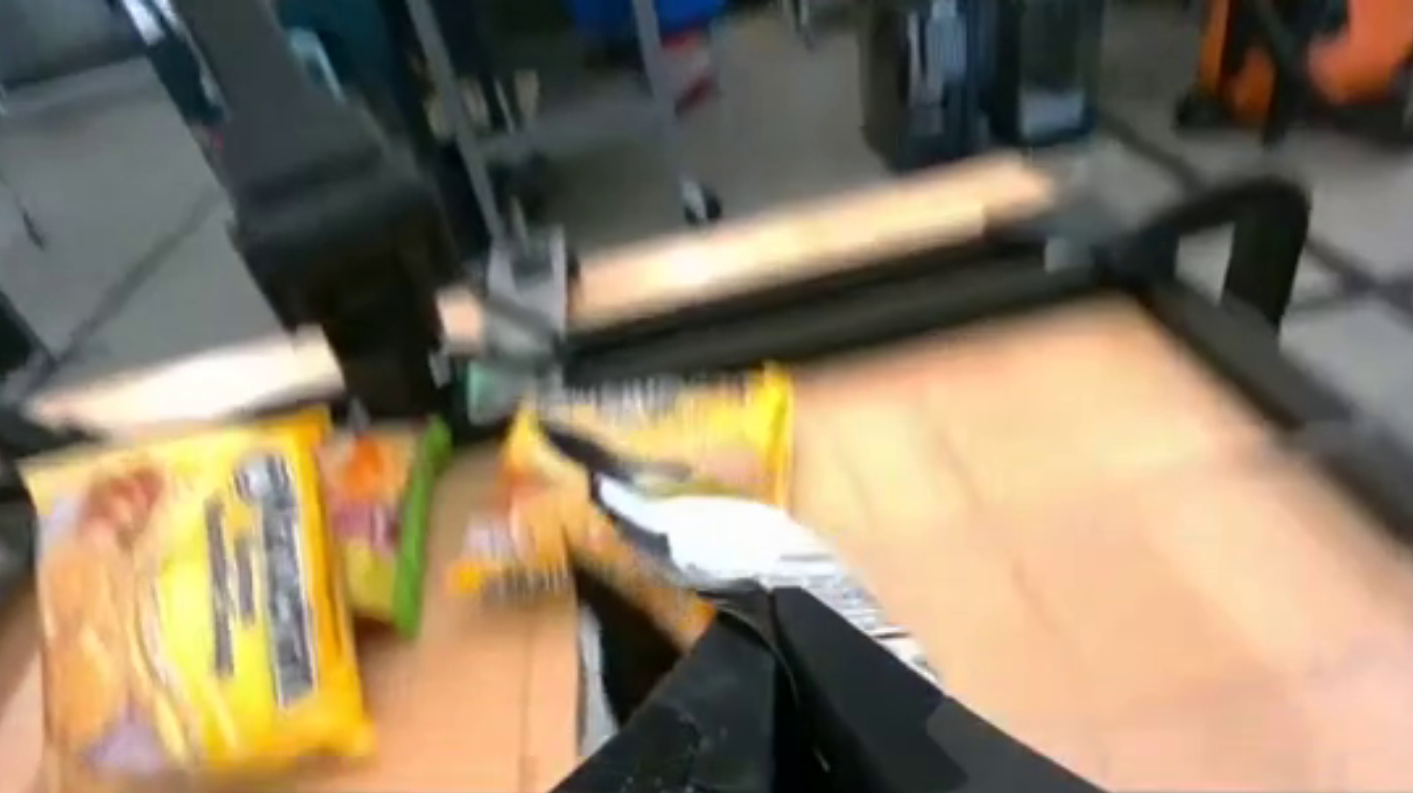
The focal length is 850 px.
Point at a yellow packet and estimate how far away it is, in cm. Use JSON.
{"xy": [193, 613], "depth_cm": 30.3}
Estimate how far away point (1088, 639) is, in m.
0.28
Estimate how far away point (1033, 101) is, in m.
2.47
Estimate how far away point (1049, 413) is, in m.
0.36
